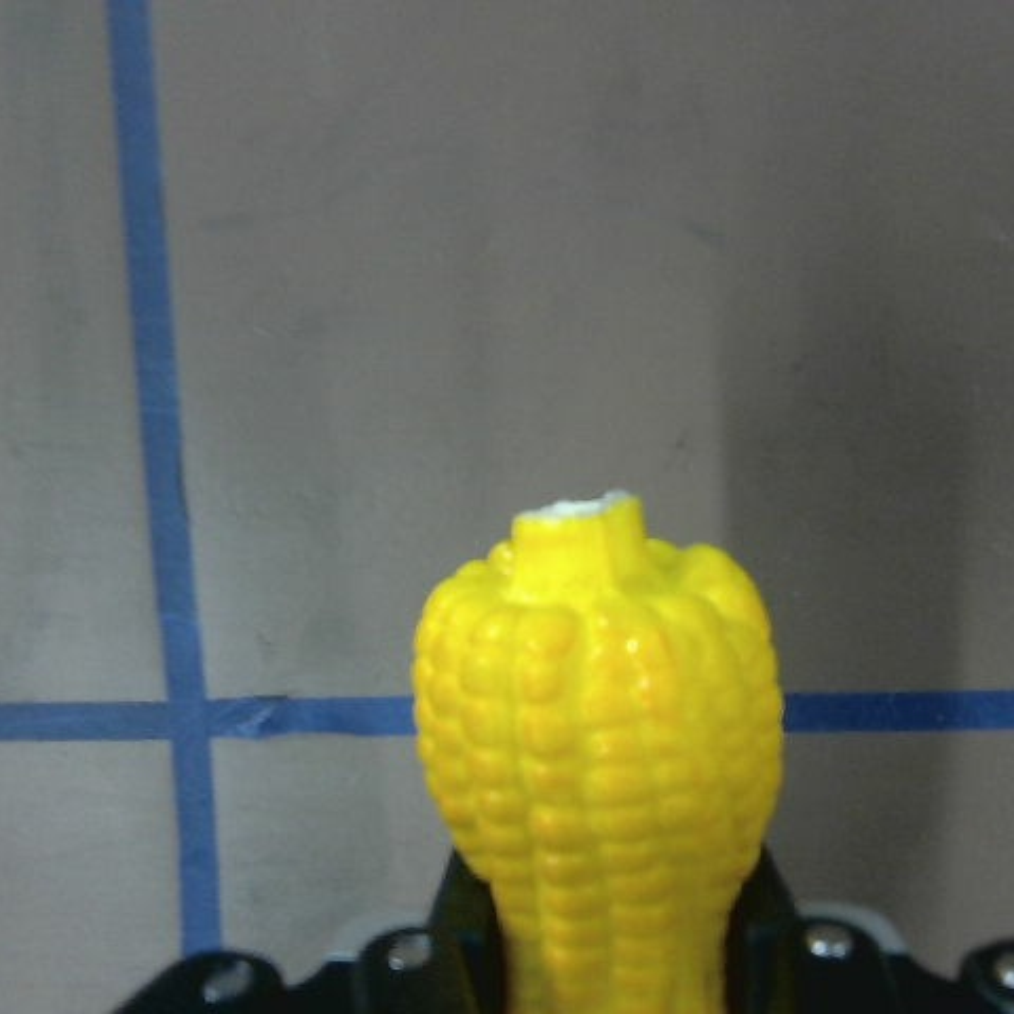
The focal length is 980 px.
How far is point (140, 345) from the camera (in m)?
0.232
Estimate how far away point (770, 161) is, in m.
0.222
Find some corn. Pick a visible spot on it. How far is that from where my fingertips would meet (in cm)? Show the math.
Where the fingertips would meet: pixel (601, 863), depth ≈ 16.0 cm
Corn: pixel (596, 666), depth ≈ 11.8 cm
Ahead = object depth - fingertip depth = 11.8 - 16.0 = -4.2 cm
Right of the fingertips ≈ -0.4 cm
Down from the fingertips ≈ -3.9 cm
Distance = √(ahead² + right² + down²) = √((-4.2)² + (-0.4)² + (-3.9)²) = 5.7 cm
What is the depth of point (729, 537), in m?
0.234
